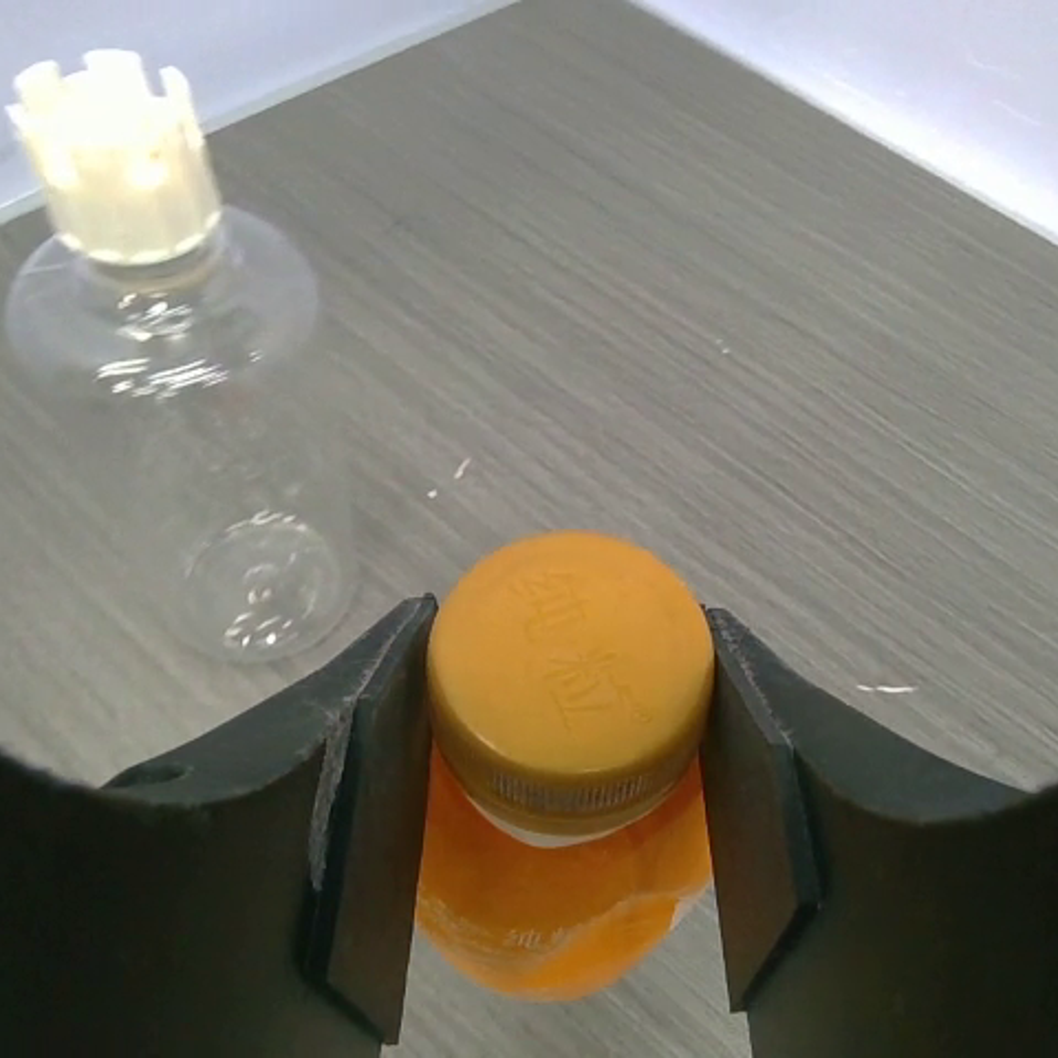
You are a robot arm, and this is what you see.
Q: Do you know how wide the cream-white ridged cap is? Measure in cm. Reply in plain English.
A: Around 3.1 centimetres across.
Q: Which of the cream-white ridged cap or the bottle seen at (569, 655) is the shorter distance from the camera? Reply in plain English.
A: Looks like the bottle.
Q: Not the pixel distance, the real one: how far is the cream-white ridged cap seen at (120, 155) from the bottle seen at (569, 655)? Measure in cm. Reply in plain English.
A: I'd say 12.8 centimetres.
